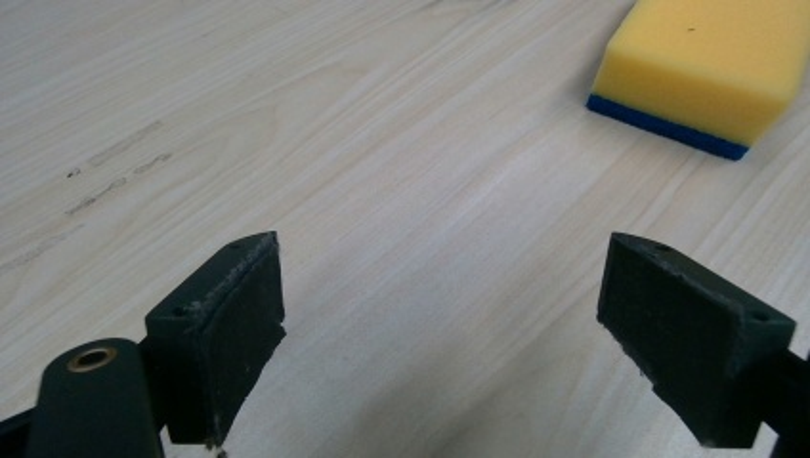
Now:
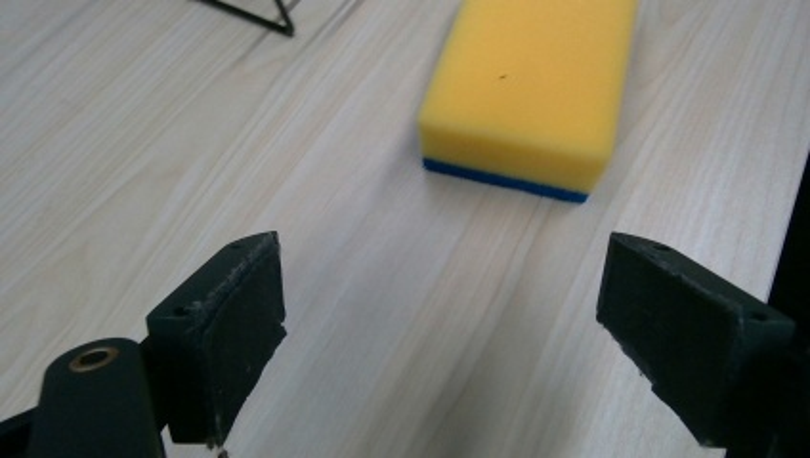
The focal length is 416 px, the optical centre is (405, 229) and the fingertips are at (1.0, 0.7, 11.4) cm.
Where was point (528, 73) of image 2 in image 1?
[716, 30]
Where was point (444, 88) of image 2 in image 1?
[634, 29]
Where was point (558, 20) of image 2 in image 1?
out of view
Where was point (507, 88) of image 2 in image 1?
[694, 38]
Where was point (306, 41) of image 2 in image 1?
[490, 2]
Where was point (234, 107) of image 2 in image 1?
[418, 36]
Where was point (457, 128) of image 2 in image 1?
[643, 59]
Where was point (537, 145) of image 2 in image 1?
[718, 83]
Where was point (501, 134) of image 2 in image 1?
[684, 69]
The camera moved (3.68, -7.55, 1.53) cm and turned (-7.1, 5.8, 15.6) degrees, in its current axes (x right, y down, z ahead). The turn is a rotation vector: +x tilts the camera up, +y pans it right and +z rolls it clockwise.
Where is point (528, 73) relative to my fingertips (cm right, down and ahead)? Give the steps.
Match in image 1: (716, 30)
Lens distortion: small
Without the rotation = (716, 30) rotated by (7.1, -5.8, -15.6) degrees = (606, -96)
Parallax in y = -96 − 73 = -169 px
Pixels from centre = -96 − 229 = -325 px
Depth = (focal length × move down − pixels from centre × move ahead) ÷ parallax = (416 × (-7.55) − (-325) × 1.53) ÷ (-169) = (-3140.8 − (-497.25)) ÷ (-169) = -2643.55 ÷ (-169) = 15.6 cm
Right of the camera = (x − centre x) × depth ÷ focal length = (528 − 405) × 15.6 ÷ 416 = 4.6 cm
Down from the camera = (y − centre y) × depth ÷ focal length = (73 − 229) × 15.6 ÷ 416 = -5.8 cm
Offset = (right, down, depth) − fingertips = (4.6, -5.8, 15.6) − (1.0, 0.7, 11.4) = (3.6, -6.5, 4.2) cm
If I closed now, would that point be between the fingertips? no
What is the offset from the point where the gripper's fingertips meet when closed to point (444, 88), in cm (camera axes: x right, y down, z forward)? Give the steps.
Match in image 1: (634, 29)
Lens distortion: small
Without the rotation = (634, 29) rotated by (7.1, -5.8, -15.6) degrees = (528, -80)
Parallax in y = -80 − 88 = -168 px
Pixels from centre = -80 − 229 = -309 px
Depth = (focal length × move down − pixels from centre × move ahead) ÷ parallax = (416 × (-7.55) − (-309) × 1.53) ÷ (-168) = (-3140.8 − (-472.77)) ÷ (-168) = -2668.03 ÷ (-168) = 15.9 cm
Right of the camera = (x − centre x) × depth ÷ focal length = (444 − 405) × 15.9 ÷ 416 = 1.5 cm
Down from the camera = (y − centre y) × depth ÷ focal length = (88 − 229) × 15.9 ÷ 416 = -5.4 cm
Offset = (right, down, depth) − fingertips = (1.5, -5.4, 15.9) − (1.0, 0.7, 11.4) = (0.5, -6.1, 4.5) cm
If I closed now, would that point be between the fingertips? no
